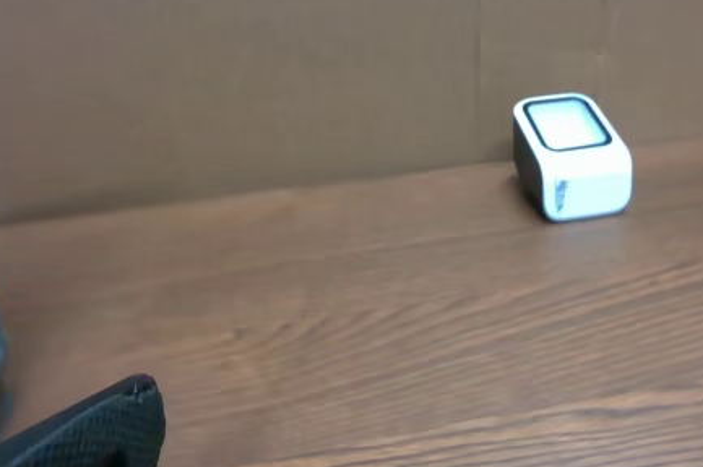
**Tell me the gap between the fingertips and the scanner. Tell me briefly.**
Distance from the fingertips to the scanner: 43.2 centimeters.

